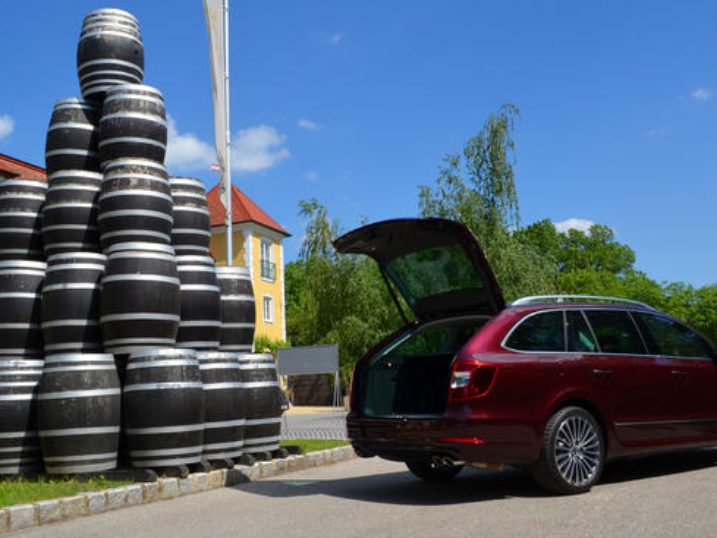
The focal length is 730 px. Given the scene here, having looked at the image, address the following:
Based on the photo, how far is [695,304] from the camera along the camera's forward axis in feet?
216

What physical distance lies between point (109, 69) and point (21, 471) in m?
5.21

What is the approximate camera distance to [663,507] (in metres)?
5.13

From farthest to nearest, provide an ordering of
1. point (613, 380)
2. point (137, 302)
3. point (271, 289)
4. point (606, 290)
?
point (606, 290), point (271, 289), point (137, 302), point (613, 380)

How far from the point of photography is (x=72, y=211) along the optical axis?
8.29 meters

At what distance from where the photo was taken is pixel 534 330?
604 cm

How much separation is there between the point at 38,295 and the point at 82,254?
2.32 ft

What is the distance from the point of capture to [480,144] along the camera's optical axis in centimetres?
2457

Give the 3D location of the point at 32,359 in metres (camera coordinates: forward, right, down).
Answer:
(7.56, -3.37, 0.94)

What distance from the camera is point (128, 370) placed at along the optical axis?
7.24 meters

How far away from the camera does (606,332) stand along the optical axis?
6.48 meters

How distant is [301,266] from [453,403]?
23.2m

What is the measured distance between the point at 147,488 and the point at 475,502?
2999 millimetres

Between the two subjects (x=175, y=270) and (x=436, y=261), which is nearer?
(x=436, y=261)

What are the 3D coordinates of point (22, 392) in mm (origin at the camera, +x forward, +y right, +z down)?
(7178, -3299, 1210)

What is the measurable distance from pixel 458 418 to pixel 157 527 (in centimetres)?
238

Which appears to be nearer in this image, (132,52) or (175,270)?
(175,270)

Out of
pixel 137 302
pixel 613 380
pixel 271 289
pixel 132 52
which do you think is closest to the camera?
pixel 613 380

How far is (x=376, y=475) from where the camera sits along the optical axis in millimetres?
7903

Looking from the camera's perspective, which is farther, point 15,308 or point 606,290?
point 606,290

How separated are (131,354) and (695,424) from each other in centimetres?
544

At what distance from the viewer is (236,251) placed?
38.7 meters

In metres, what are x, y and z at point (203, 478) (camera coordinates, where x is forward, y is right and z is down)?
(7.24, -1.54, 2.08)
